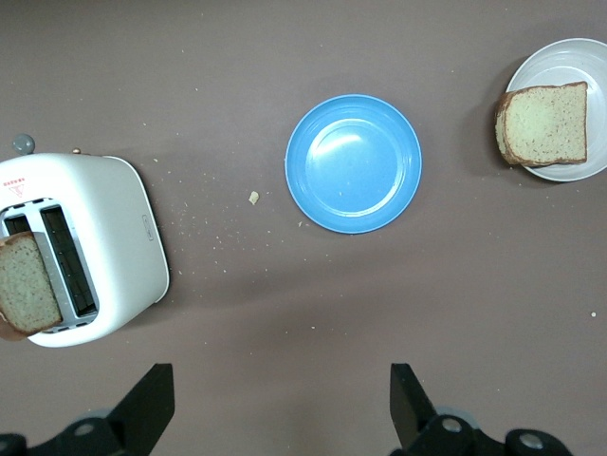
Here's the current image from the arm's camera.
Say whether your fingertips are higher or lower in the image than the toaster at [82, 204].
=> lower
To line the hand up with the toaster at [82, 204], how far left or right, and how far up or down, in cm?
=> 24 centimetres left, 7 centimetres up
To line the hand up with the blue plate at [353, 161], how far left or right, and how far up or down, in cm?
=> 8 centimetres right, 13 centimetres up
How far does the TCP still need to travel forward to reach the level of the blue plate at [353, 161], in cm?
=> 39 centimetres
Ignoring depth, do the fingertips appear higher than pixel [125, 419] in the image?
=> yes
